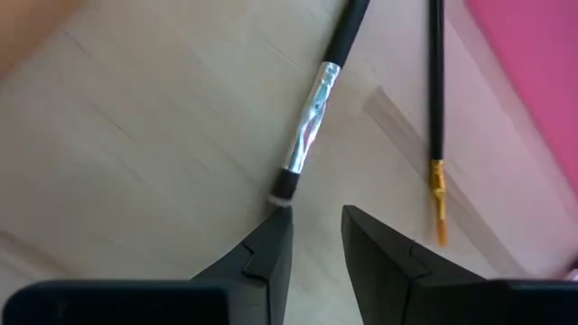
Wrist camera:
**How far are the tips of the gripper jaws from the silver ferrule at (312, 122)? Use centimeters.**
Close to 3.5 cm.

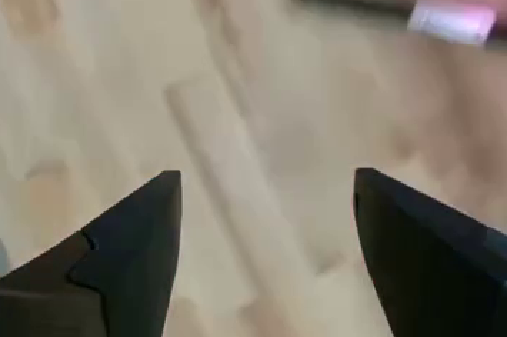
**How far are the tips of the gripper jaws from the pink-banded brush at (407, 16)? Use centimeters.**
Close to 21.5 cm.

